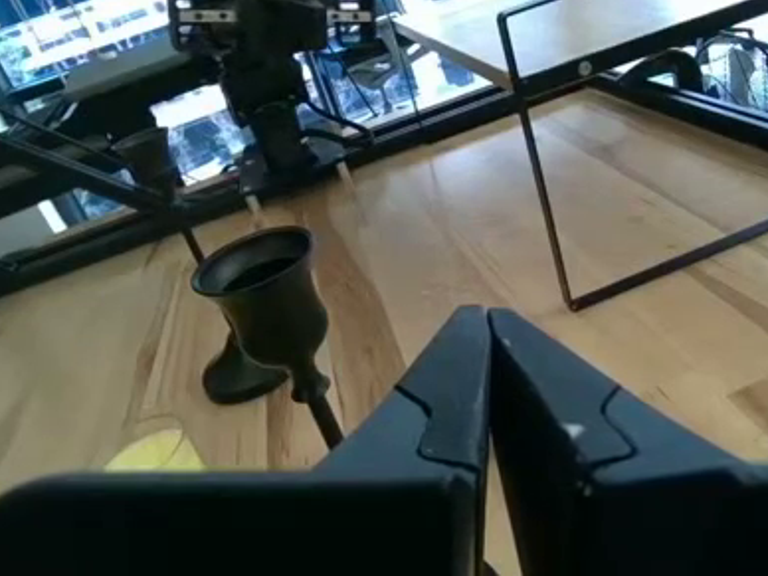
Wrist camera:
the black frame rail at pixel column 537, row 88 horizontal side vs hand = right
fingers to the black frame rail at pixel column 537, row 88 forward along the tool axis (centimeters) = 24
